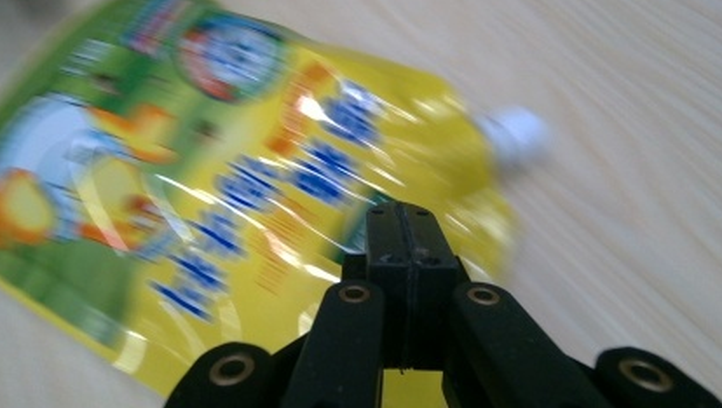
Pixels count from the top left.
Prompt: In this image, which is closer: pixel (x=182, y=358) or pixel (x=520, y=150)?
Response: pixel (x=182, y=358)

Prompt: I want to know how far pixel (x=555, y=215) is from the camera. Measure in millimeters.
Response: 147 mm

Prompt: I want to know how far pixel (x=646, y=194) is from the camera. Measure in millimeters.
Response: 148 mm

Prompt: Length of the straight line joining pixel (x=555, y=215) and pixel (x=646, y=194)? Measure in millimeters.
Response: 38 mm

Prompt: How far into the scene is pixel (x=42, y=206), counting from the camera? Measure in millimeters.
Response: 131 mm

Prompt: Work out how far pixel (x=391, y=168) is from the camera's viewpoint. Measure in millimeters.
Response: 122 mm

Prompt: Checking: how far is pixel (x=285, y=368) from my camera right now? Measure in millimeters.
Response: 62 mm

